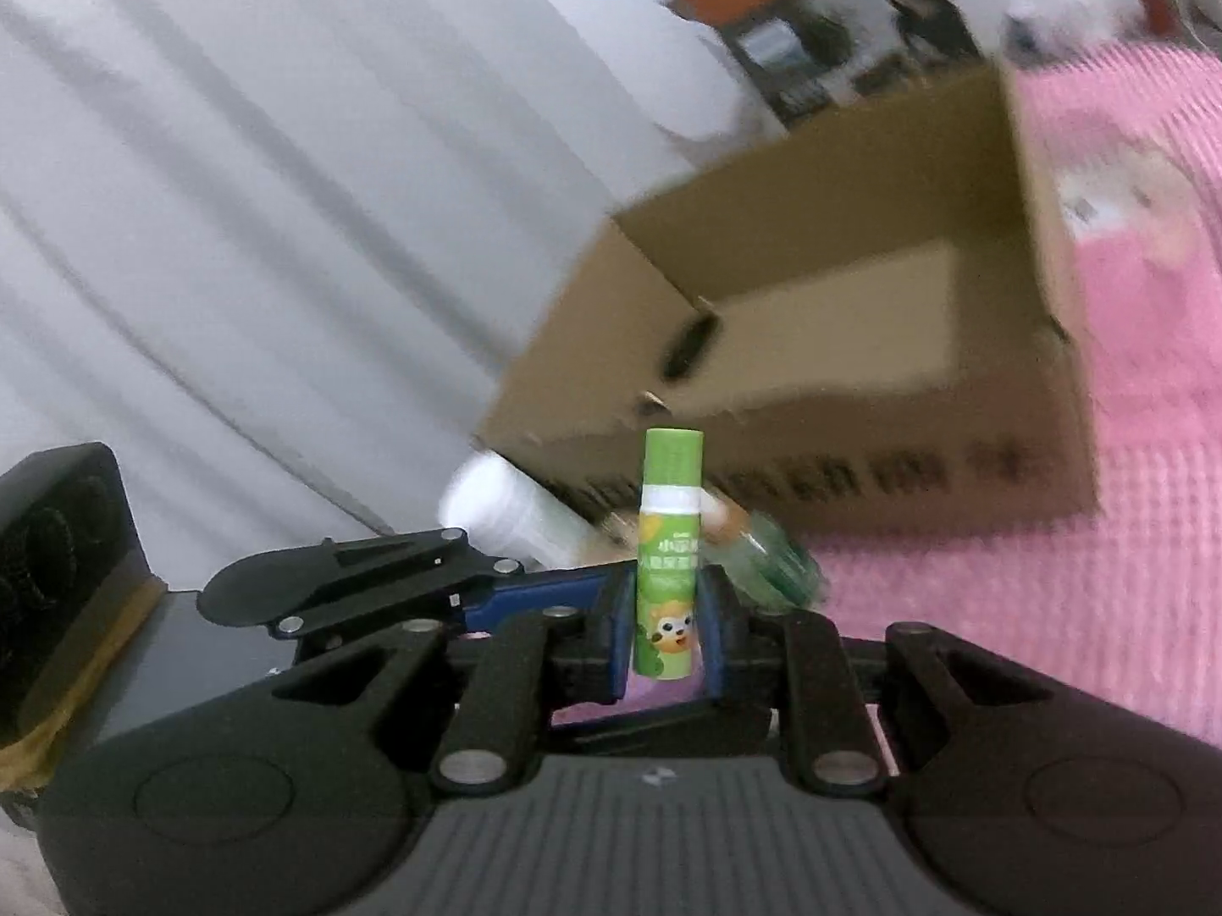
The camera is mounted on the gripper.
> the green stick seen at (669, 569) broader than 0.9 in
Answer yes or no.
No.
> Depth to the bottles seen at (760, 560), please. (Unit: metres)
~0.26 m.
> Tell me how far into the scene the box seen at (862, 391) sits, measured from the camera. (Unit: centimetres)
~19 cm.
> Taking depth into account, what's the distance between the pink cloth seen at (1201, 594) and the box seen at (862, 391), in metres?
~0.15 m.
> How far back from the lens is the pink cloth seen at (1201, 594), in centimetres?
~16 cm.
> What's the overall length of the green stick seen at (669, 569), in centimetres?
~5 cm.
